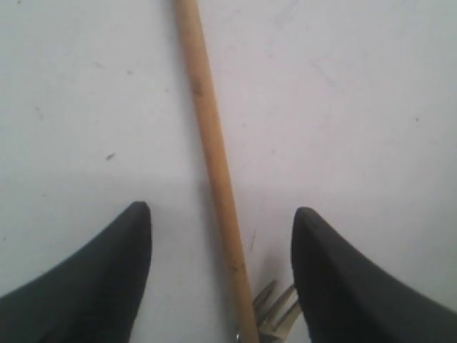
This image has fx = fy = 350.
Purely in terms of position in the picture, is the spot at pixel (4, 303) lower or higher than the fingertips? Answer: lower
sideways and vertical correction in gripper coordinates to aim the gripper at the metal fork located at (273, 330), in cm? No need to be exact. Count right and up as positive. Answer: (2, -5)
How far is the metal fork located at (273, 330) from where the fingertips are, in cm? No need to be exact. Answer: 6
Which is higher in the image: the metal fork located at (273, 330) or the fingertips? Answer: the fingertips
